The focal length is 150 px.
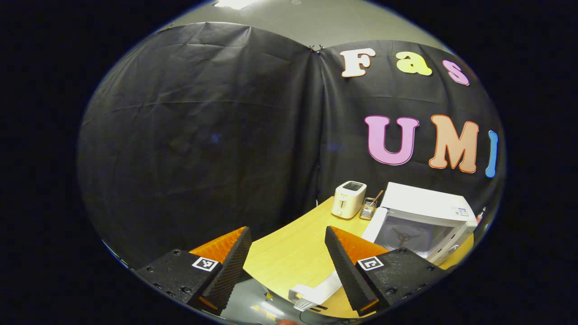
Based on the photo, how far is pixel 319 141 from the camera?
889mm

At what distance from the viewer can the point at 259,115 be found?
61.6 cm

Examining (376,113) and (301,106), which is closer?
(376,113)

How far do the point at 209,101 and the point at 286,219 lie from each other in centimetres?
83.1

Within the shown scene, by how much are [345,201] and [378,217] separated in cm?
31.9

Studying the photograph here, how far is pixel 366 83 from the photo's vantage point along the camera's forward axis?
0.635 meters

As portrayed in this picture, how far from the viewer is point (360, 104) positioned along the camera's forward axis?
2.324 feet

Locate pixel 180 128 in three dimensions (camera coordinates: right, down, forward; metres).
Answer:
(-0.397, -0.157, 0.407)

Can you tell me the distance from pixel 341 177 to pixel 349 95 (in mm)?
592

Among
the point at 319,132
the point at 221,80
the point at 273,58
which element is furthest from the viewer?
the point at 319,132

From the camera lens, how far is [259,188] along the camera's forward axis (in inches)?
26.48

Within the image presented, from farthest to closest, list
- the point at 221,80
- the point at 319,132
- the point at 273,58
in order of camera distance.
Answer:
the point at 319,132 > the point at 273,58 > the point at 221,80

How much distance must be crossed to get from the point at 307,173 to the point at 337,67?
882mm

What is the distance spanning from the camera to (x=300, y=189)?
2.906 ft

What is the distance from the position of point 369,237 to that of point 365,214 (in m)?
0.441

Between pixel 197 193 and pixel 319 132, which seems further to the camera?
pixel 319 132

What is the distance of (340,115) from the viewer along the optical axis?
2.668 ft

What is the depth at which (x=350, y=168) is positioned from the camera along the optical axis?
0.814m

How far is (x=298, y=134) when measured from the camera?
0.815 m

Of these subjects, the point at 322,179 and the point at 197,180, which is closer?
the point at 197,180

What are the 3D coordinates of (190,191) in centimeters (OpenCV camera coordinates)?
(-38.2, 11.2, 46.0)

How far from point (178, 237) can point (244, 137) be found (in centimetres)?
59.6

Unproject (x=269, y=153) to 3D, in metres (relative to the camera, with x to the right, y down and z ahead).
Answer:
(-0.089, -0.068, 0.682)
